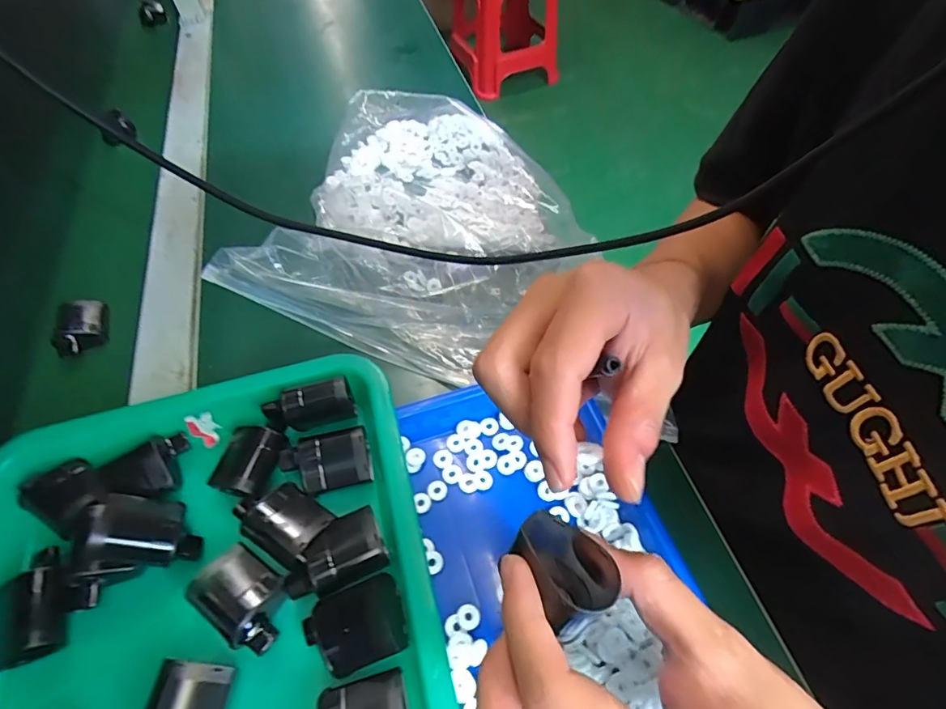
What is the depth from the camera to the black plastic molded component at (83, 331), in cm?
43.0
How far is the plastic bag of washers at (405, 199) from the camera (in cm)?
47.4
